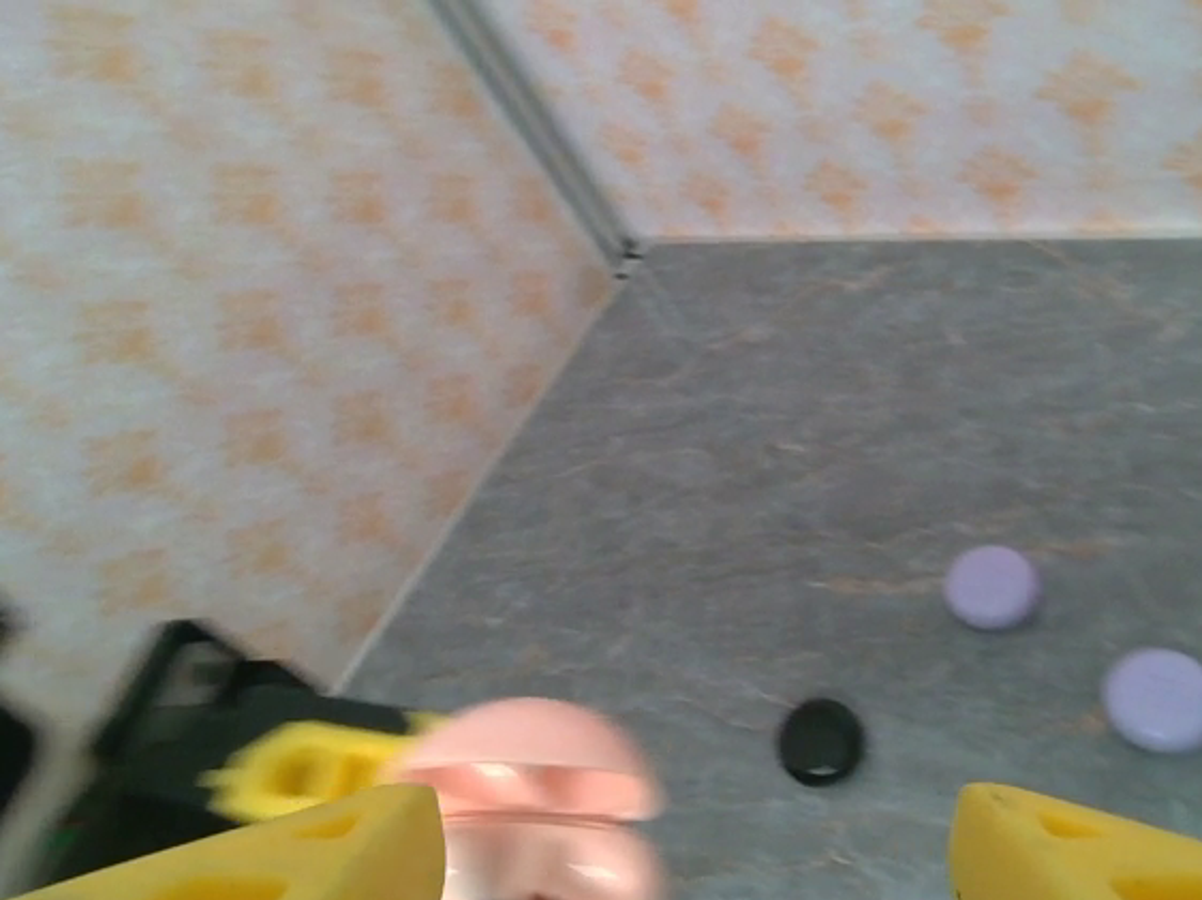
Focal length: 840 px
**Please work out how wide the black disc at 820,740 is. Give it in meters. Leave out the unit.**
0.048

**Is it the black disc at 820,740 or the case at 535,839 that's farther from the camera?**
black disc

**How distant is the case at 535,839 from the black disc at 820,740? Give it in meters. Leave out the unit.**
0.332

